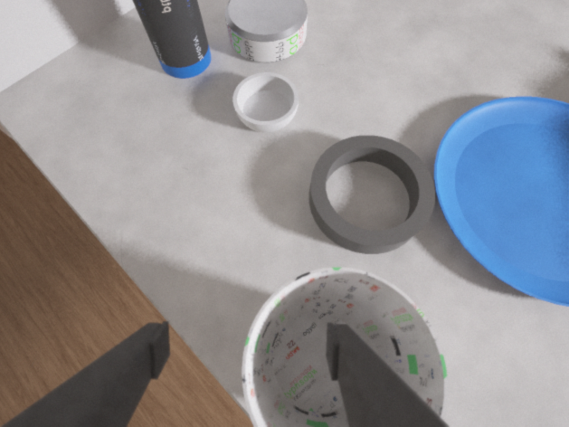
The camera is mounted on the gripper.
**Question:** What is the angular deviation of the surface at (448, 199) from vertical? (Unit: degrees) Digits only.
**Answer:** 68

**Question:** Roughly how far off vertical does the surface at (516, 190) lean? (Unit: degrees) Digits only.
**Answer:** 90

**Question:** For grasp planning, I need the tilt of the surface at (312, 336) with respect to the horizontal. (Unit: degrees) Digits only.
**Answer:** 0

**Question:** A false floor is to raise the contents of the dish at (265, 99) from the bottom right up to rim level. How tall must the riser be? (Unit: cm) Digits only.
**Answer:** 1.6

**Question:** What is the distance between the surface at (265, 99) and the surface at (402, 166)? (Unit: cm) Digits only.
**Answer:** 14.8

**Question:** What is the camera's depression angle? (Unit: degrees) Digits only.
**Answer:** 68

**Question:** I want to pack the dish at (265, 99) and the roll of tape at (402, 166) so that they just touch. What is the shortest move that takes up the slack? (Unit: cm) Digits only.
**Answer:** 5.0

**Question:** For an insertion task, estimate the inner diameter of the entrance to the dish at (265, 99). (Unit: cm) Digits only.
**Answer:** 5.4

